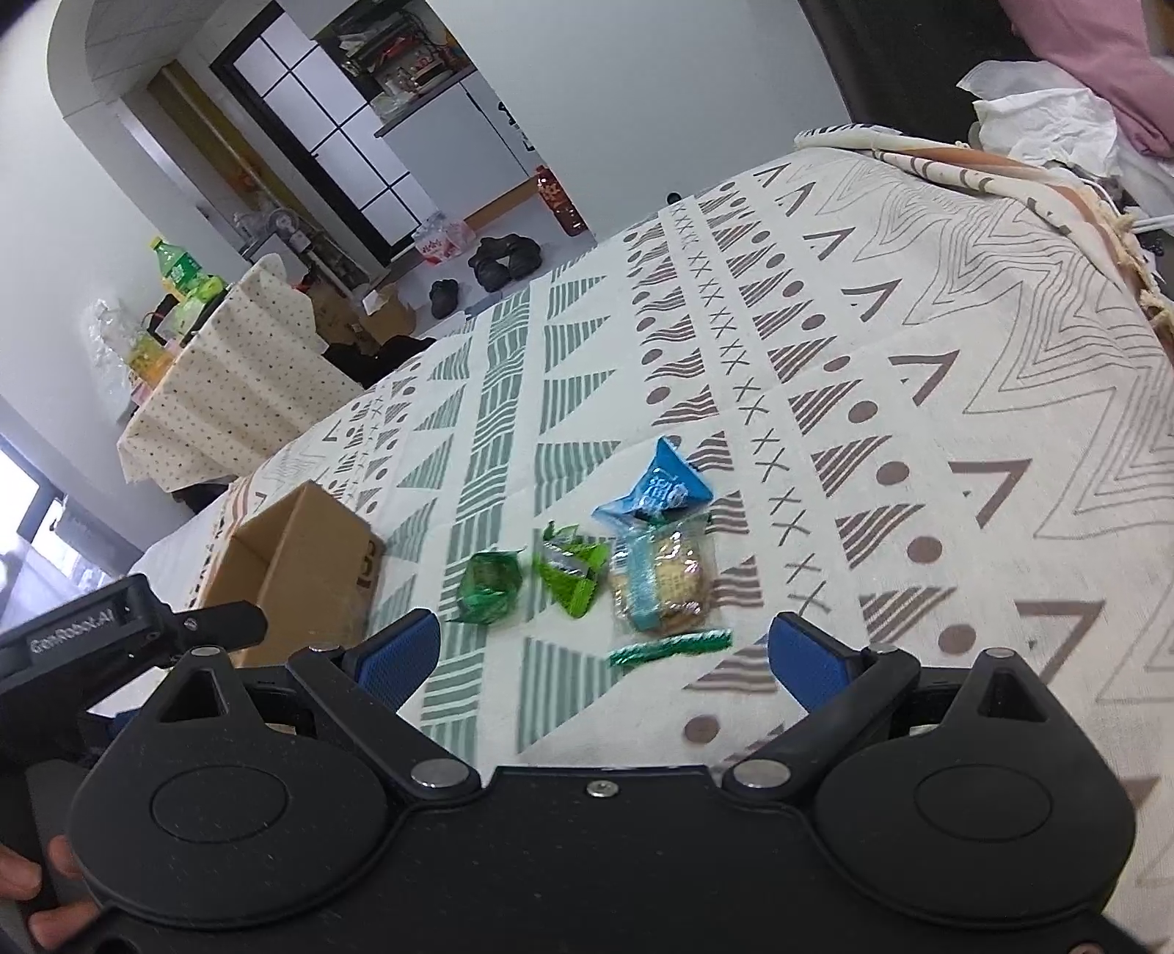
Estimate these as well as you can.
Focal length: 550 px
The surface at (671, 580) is 2 cm above the bed.
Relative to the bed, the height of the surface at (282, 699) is 19 cm.
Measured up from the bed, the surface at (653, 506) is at 2 cm.
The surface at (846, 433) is 0 cm above the bed.
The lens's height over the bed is 23 cm.
